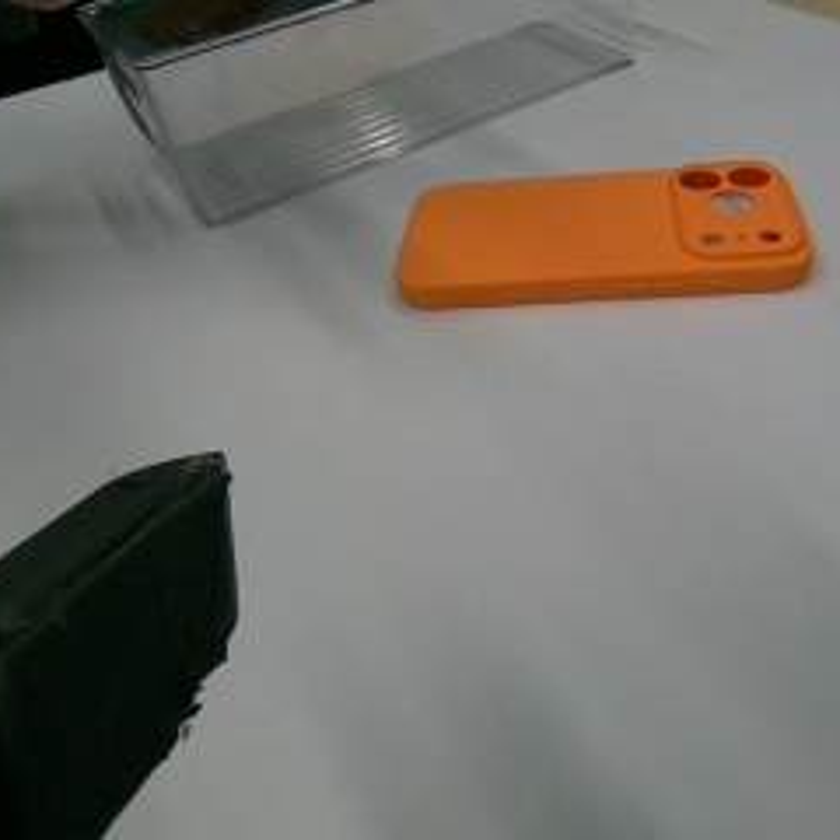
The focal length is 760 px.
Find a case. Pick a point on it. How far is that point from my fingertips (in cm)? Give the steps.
Where the fingertips would meet: pixel (588, 464), depth ~ 11.2 cm
Case: pixel (603, 232), depth ~ 28.7 cm
Ahead = object depth - fingertip depth = 28.7 - 11.2 = 17.5 cm
Right of the fingertips ~ 2.0 cm
Down from the fingertips ~ -7.7 cm
Distance = sqrt(ahead**2 + right**2 + down**2) = sqrt(17.5**2 + 2.0**2 + (-7.7)**2) = 19.2 cm
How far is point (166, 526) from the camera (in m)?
0.068
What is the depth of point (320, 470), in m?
0.233
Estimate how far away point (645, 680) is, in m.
0.175
